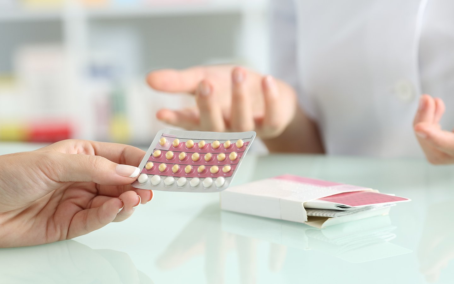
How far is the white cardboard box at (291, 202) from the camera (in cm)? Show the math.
Endpoints: (231, 187), (388, 212)
Actual span: about 13.9 cm
Apparent span = sqrt((388 - 231)^2 + (212 - 187)^2) = 159 px
Focal length: about 1060 px
Depth = focal length * actual span / apparent span = 1060 * 13.9 / 159 = 92.7 cm
